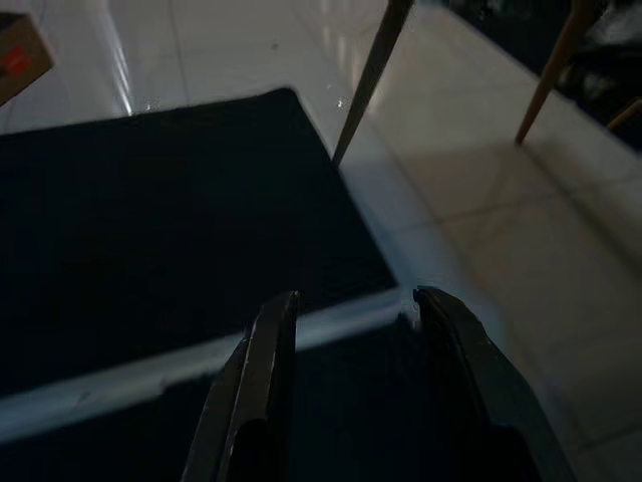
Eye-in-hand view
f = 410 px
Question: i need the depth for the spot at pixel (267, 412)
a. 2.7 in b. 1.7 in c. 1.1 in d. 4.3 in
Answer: a

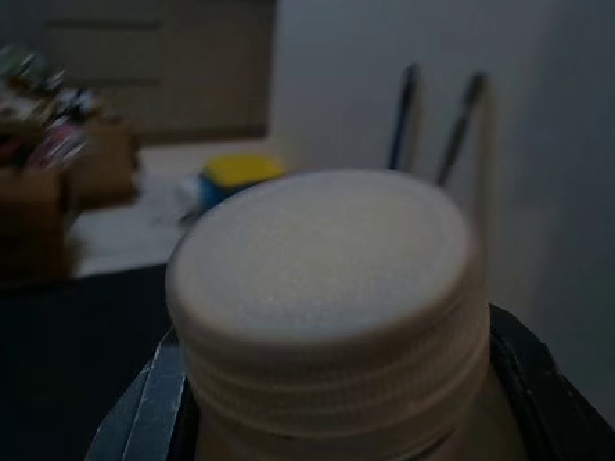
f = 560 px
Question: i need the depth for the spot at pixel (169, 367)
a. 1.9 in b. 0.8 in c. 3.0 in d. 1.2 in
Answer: c

